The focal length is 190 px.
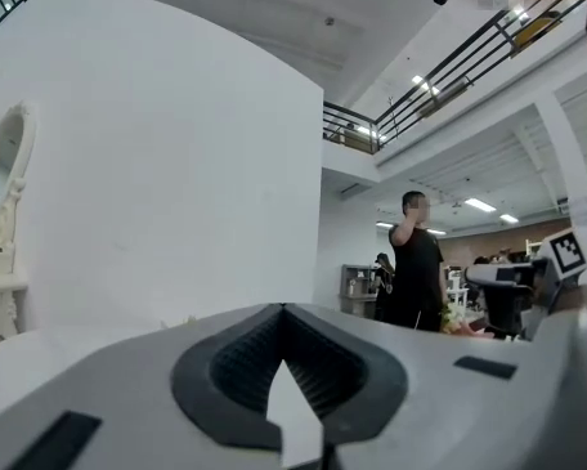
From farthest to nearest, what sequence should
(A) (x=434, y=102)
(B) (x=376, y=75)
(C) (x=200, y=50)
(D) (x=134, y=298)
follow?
(B) (x=376, y=75)
(A) (x=434, y=102)
(C) (x=200, y=50)
(D) (x=134, y=298)

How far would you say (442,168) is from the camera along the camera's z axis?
7.457 feet

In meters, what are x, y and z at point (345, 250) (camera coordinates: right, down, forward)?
(1.074, 0.329, 4.000)

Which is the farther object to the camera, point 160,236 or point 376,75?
point 376,75

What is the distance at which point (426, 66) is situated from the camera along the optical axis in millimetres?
3428

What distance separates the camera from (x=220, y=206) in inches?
28.04

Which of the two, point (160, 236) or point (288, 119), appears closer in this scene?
point (160, 236)

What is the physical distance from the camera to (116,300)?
1.809 ft

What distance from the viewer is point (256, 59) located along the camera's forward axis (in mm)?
817

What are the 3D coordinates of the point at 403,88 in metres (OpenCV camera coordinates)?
(3.318, -4.111, 4.299)

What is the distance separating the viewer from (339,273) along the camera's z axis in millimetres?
3923

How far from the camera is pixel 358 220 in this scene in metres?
4.148

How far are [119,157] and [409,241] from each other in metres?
1.766

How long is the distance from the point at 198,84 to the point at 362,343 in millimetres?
1096

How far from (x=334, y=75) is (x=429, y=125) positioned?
12.664 ft

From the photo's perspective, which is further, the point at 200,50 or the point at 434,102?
the point at 434,102

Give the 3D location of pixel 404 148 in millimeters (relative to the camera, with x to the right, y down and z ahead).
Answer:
(1556, -1135, 2325)

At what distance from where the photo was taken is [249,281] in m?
0.731

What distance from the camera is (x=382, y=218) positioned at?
5100mm

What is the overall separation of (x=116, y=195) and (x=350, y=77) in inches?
207.75

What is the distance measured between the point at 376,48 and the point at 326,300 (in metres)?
5.424

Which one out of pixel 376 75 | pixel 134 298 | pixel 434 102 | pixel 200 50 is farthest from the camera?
pixel 376 75

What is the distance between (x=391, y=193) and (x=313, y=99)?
321.3cm
